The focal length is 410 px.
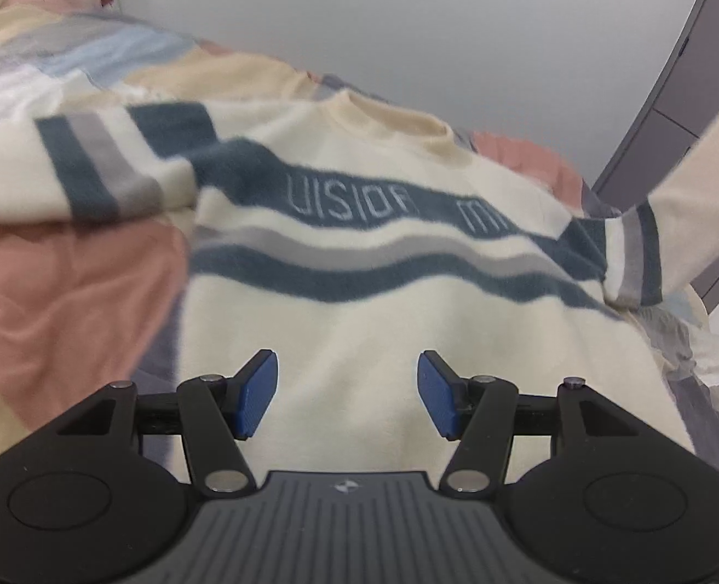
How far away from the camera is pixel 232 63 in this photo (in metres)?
0.56

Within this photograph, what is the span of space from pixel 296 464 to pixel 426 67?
164.7cm

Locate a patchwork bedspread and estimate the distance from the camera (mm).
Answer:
(21, 304), 176 mm

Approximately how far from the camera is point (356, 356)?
25.0cm

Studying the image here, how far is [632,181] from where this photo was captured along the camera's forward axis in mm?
1516

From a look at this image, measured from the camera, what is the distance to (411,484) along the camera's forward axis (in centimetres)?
6.2

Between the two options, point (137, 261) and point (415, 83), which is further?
point (415, 83)

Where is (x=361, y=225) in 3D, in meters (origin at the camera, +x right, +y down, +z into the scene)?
(0.002, -0.057, 0.353)

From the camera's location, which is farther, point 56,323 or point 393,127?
point 393,127

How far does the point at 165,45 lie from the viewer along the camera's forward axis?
545 millimetres

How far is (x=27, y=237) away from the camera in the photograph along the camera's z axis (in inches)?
8.26

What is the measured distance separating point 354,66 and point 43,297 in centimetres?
159.8

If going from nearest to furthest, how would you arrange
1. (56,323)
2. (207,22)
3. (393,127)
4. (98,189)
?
(56,323)
(98,189)
(393,127)
(207,22)

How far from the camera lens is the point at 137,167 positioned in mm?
283

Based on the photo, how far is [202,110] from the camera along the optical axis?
15.58 inches

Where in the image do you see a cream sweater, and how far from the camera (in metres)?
(404, 315), 0.281 metres

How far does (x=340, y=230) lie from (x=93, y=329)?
209 mm

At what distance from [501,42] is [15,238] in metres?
1.72

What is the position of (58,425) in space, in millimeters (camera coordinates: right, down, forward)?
(-64, 30, 68)
